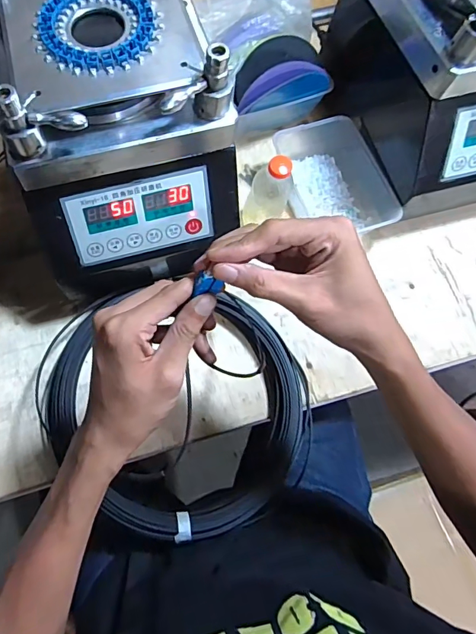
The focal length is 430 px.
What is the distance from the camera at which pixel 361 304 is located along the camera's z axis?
11.96 inches

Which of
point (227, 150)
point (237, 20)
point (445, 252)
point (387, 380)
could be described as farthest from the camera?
point (445, 252)

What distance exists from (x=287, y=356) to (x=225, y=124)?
0.29 meters

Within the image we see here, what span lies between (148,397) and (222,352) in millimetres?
277

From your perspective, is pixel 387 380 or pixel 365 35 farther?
pixel 365 35

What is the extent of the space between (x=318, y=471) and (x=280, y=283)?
0.38 meters

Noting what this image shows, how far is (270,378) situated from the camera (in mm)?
557

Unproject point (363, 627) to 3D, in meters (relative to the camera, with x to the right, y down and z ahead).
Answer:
(0.078, 0.200, 0.337)

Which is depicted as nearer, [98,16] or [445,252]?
[98,16]

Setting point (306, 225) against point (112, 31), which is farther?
point (112, 31)

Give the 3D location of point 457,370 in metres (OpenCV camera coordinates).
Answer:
(0.666, 0.142, 1.512)

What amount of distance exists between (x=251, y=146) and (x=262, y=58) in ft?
0.43

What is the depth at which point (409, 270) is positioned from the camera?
2.104 ft

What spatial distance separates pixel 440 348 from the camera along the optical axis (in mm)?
621

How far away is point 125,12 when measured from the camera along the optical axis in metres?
0.36

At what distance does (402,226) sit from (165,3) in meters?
0.45

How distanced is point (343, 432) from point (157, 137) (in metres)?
0.49

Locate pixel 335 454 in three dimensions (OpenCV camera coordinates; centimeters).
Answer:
(12.2, 17.3, 63.7)

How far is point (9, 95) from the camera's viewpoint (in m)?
0.29

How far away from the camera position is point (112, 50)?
0.34 m

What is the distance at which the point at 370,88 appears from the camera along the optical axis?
588 millimetres

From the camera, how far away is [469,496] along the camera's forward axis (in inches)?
14.93

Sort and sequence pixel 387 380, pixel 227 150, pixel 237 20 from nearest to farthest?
1. pixel 387 380
2. pixel 227 150
3. pixel 237 20
